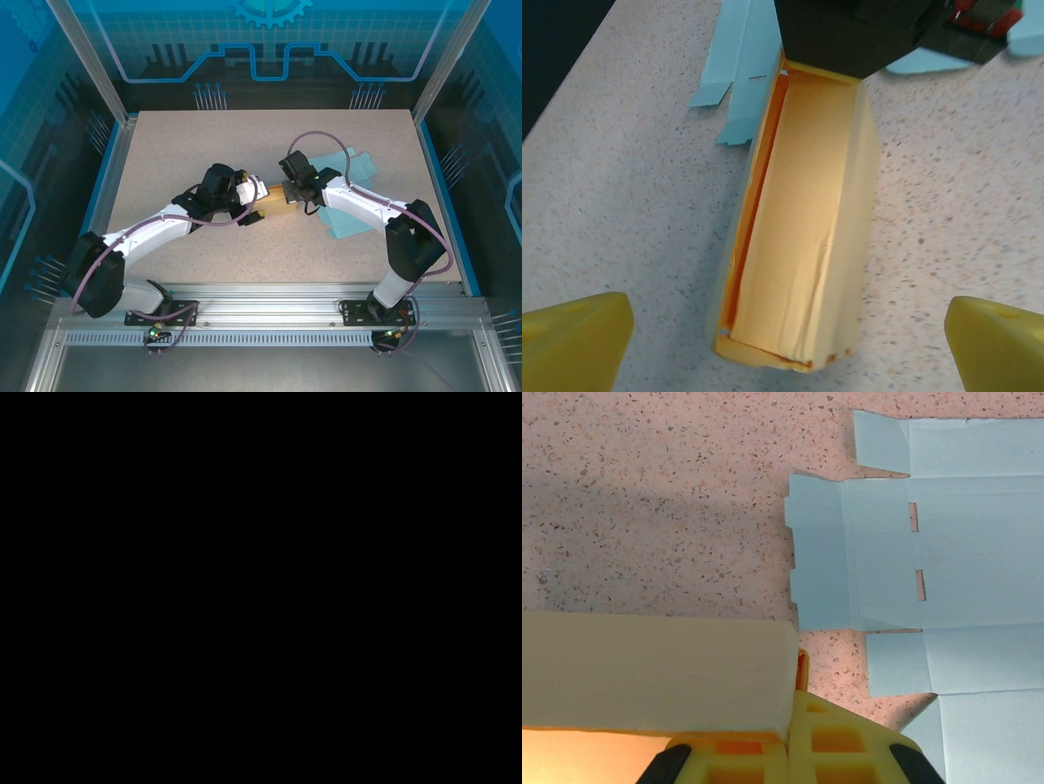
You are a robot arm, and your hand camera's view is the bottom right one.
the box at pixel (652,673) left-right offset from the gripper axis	0.032 m to the left
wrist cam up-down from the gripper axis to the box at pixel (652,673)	0.021 m up
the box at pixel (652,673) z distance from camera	0.075 m
